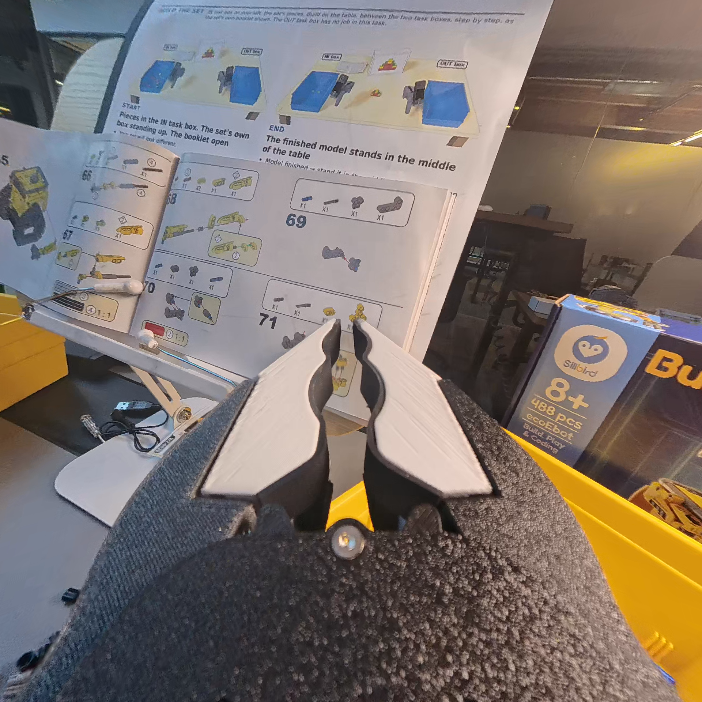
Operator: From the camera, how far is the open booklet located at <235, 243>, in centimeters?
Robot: The camera sees the open booklet located at <235, 243> at a depth of 18.3 cm.
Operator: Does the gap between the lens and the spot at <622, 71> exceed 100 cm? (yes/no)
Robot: yes
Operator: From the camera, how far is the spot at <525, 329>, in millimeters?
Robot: The spot at <525, 329> is at a depth of 1648 mm.
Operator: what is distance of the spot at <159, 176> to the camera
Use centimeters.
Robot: Along the camera's viewing axis, the spot at <159, 176> is 19.9 cm out.
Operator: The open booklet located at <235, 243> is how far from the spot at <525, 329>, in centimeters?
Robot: A straight line from the spot at <525, 329> to the open booklet located at <235, 243> would be 180.3 cm long.
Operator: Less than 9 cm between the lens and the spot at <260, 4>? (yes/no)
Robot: no
